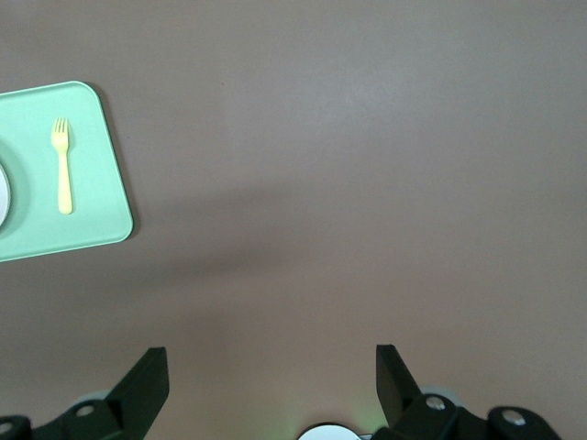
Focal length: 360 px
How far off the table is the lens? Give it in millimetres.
593

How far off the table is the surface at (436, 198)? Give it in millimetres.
0

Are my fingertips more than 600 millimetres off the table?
No.

